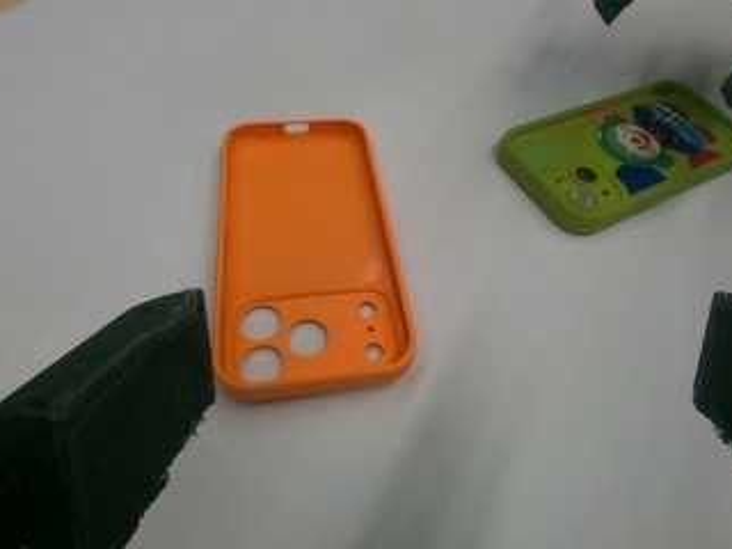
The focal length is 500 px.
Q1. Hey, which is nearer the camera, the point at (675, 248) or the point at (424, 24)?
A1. point at (675, 248)

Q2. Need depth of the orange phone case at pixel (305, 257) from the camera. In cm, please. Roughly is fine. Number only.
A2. 23

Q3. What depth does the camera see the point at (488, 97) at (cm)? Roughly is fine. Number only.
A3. 31

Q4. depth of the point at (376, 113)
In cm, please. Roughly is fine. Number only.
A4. 30

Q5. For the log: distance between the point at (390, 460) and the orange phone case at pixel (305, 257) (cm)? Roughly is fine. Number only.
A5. 10

